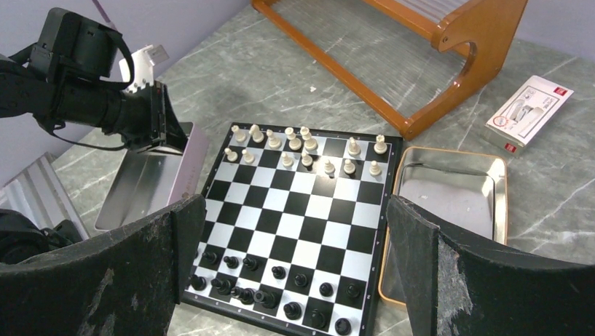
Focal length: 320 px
### What is the depth separation between the surface at (505, 98) and the surface at (141, 30), the farther of the two?
A. 3.9 inches B. 14.4 inches C. 27.9 inches D. 7.5 inches
D.

### Which sits in front relative to the camera, the surface at (527, 246) or the surface at (183, 259)?
A. the surface at (183, 259) B. the surface at (527, 246)
A.

### The surface at (194, 160) — depth?
A. 20.1 inches B. 12.1 inches C. 33.2 inches
A.

### camera distance: the surface at (550, 188) less than the surface at (132, 255)?
A. No B. Yes
A.

### Estimate the distance that separates the surface at (141, 30) and the surface at (194, 160).
A. 7.2 inches B. 13.0 inches
B.

### Estimate the distance that separates the surface at (183, 259) and the surface at (527, 246).
A. 15.2 inches B. 29.9 inches C. 7.7 inches
A.

### Please give distance of the surface at (505, 98) from the surface at (550, 188).
A. 3.4 inches B. 5.8 inches
B.

